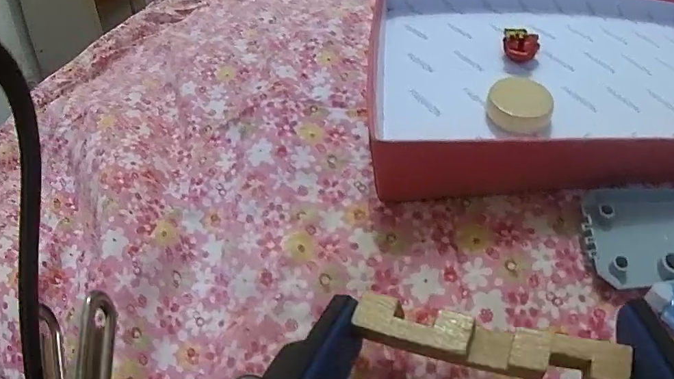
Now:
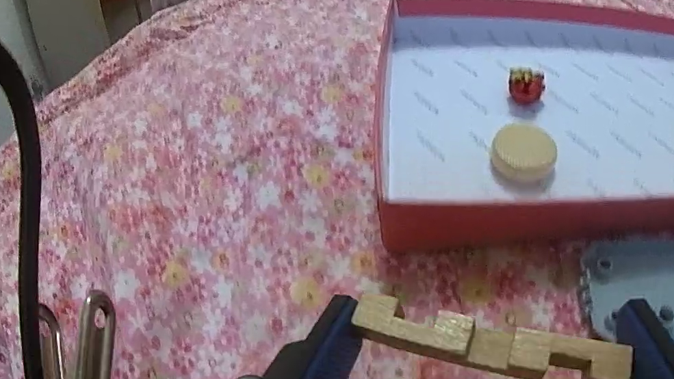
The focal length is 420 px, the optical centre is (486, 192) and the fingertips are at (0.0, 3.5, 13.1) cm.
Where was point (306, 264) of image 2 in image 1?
[298, 218]
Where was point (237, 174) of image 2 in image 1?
[230, 136]
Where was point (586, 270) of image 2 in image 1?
[587, 216]
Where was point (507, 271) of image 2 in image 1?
[505, 220]
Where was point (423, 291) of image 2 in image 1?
[418, 239]
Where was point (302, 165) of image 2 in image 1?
[295, 123]
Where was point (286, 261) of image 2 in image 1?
[278, 215]
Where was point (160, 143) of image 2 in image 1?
[154, 113]
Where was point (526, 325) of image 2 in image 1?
[527, 276]
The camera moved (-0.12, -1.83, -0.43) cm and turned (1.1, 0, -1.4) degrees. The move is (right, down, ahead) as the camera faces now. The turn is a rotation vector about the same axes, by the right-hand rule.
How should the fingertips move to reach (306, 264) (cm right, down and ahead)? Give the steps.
Same point in image 1: (298, 218)
Lens distortion: too large to triangulate
Depth ≈ 15.9 cm
Right of the camera ≈ -7.4 cm
Down from the camera ≈ 3.0 cm
Offset = (right, down, depth) − fingertips = (-7.4, 3.0, 15.9) − (0.0, 3.5, 13.1) = (-7.4, -0.5, 2.8) cm
Is that point where the fingertips would close? no
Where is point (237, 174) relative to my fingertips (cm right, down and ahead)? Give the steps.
Same point in image 1: (230, 136)
Lens distortion: too large to triangulate
Depth ≈ 18.0 cm
Right of the camera ≈ -12.2 cm
Down from the camera ≈ -0.9 cm
Offset = (right, down, depth) − fingertips = (-12.2, -0.9, 18.0) − (0.0, 3.5, 13.1) = (-12.2, -4.4, 4.9) cm
Is that point where the fingertips would close? no
